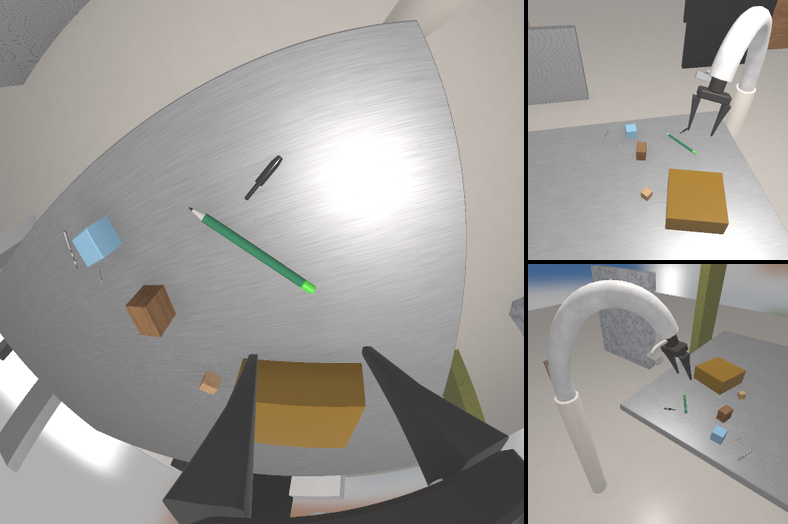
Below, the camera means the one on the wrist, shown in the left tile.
> In the wrist view, how should the gripper be shifted to sit in line with the cube at x=96, y=242? Use millimeters. Digits only. Use signs: + is left and down.
[209, -71]
> What is the two-direction offset between the gripper axis and the drill bit? Use millimeters. Digits only. Count left and down as positive.
[307, -59]
> Do I correct left or right to get aligned with the pen?
left
